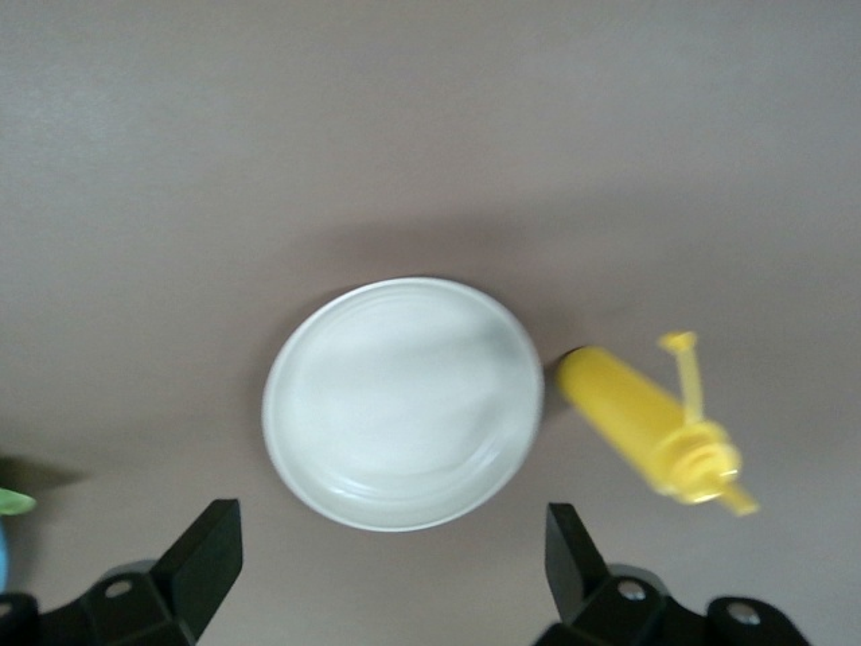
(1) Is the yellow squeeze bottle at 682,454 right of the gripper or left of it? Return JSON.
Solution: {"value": "right"}
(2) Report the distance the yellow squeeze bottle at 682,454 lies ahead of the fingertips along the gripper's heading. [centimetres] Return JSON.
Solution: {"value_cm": 11}
